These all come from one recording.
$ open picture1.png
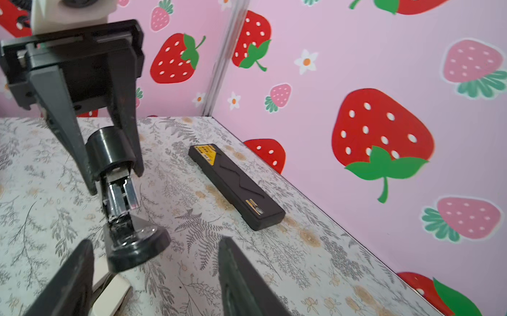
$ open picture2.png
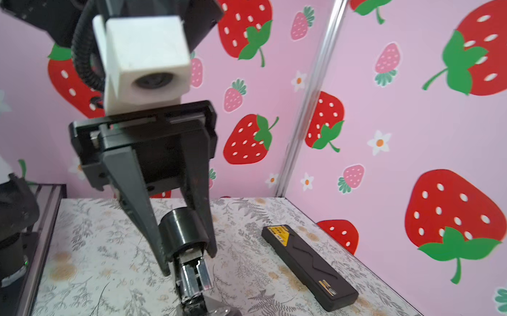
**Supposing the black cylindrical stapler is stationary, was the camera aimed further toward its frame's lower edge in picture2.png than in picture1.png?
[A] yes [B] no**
[B] no

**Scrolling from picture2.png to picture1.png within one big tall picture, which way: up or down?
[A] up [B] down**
[B] down

